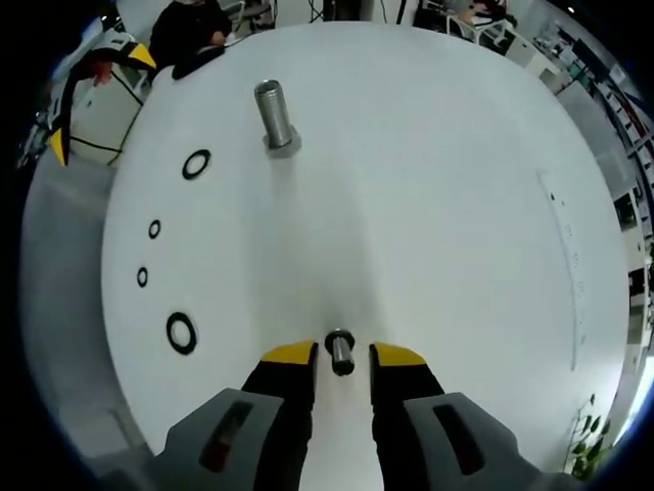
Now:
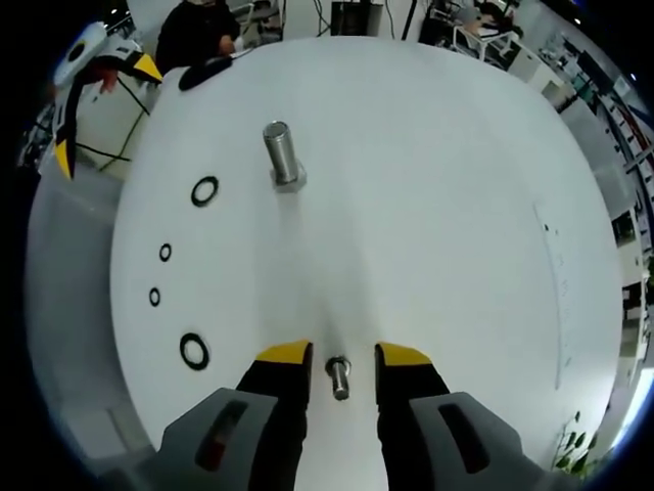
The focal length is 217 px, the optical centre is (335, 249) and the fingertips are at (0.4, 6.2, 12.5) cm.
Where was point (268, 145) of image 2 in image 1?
[259, 103]
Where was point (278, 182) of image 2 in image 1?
[271, 146]
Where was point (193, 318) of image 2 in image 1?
[181, 297]
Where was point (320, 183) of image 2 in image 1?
[315, 148]
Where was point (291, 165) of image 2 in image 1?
[284, 127]
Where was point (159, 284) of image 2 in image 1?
[148, 263]
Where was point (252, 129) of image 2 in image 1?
[245, 104]
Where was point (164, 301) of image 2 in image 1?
[152, 280]
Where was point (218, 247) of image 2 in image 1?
[208, 217]
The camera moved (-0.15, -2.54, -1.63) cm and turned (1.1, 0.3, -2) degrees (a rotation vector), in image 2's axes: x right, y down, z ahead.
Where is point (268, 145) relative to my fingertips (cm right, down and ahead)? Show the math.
Same point in image 1: (259, 103)
Lens distortion: too large to triangulate
Estimated depth ≈ 13.6 cm
Right of the camera ≈ -4.8 cm
Down from the camera ≈ -7.4 cm
From the fingertips = (right, down, depth) - fingertips = (-4.8, -7.4, 13.6) - (0.4, 6.2, 12.5) = (-5.2, -13.6, 1.1) cm
Between the fingers? no
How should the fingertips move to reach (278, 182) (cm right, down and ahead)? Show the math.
Same point in image 1: (271, 146)
Lens distortion: too large to triangulate
Estimated depth ≈ 17.9 cm
Right of the camera ≈ -5.0 cm
Down from the camera ≈ -5.9 cm
From the fingertips = (right, down, depth) - fingertips = (-5.0, -5.9, 17.9) - (0.4, 6.2, 12.5) = (-5.4, -12.1, 5.4) cm
Between the fingers? no
